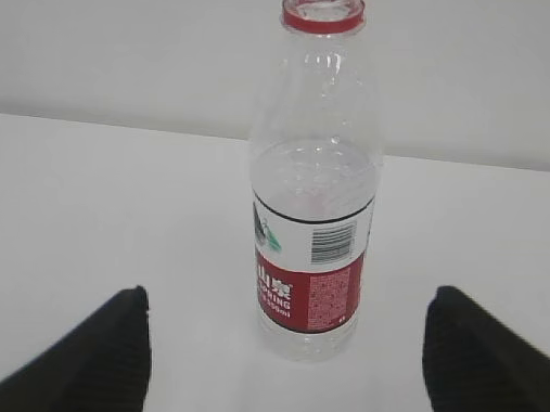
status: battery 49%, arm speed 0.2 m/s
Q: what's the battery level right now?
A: the battery is at 49%.
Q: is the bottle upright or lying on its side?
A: it's standing upright.
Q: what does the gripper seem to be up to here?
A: it looks like it's lining up to grab the clear bottle between its two dark fingers.
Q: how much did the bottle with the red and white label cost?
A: i can't tell what it cost from a photo.
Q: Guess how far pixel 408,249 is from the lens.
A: 39.9 cm
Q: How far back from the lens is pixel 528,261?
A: 38.9 cm
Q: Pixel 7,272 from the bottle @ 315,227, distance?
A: 25.2 cm
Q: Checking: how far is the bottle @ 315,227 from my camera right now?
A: 24.7 cm
